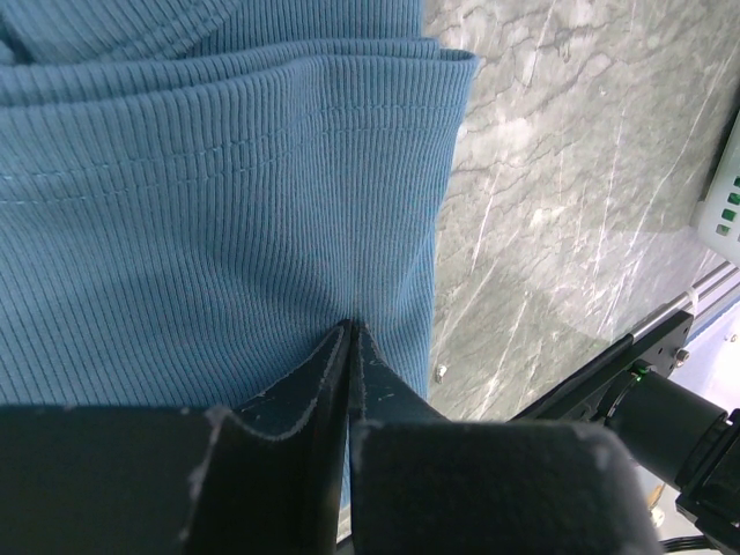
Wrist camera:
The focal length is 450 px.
depth of pixel (235, 274)
=> Approximately 113 mm
depth of pixel (60, 119)
=> Approximately 78 mm
depth of pixel (379, 340)
=> Approximately 151 mm
depth of pixel (313, 89)
=> Approximately 104 mm
depth of pixel (720, 490)
=> Approximately 265 mm
depth of pixel (685, 68)
=> Approximately 218 mm
What is the distance between pixel (685, 68) and pixel (60, 119), measured point to point?
=> Approximately 262 mm
